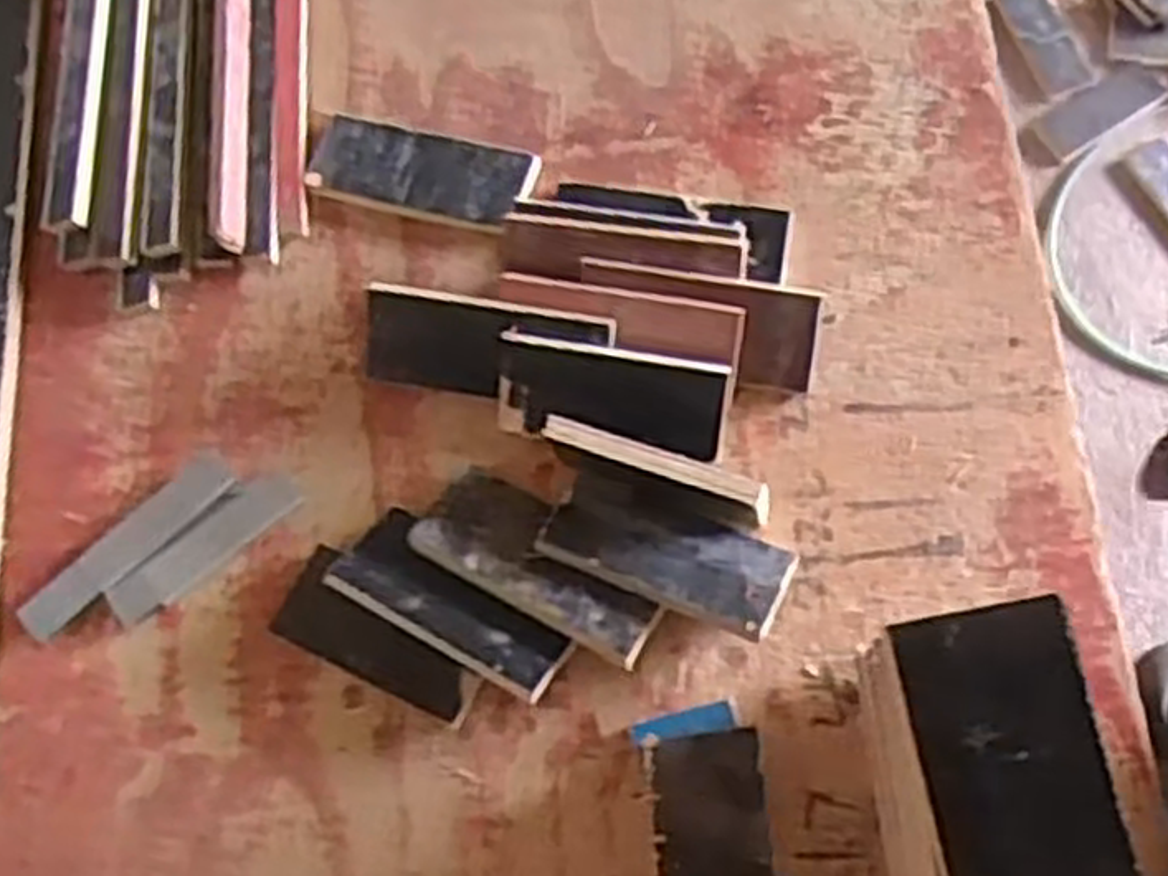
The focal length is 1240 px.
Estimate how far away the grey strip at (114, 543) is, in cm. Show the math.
Endpoints: (22, 631), (225, 465)
Real size ≈ 16.1 cm
Apparent size = √((225 - 22)² + (631 - 465)²) = 262 px
Depth = focal length · real size / apparent size = 1240 · 16.1 / 262 = 76.2 cm
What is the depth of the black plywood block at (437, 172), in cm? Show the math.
Endpoints: (312, 151), (530, 196)
Real size ≈ 15.0 cm
Apparent size = √((530 - 312)² + (196 - 151)²) = 223 px
Depth = focal length · real size / apparent size = 1240 · 15.0 / 223 = 83.4 cm
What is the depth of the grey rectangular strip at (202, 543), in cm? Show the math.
Endpoints: (116, 623), (288, 480)
Real size ≈ 13.6 cm
Apparent size = √((288 - 116)² + (623 - 480)²) = 224 px
Depth = focal length · real size / apparent size = 1240 · 13.6 / 224 = 75.3 cm
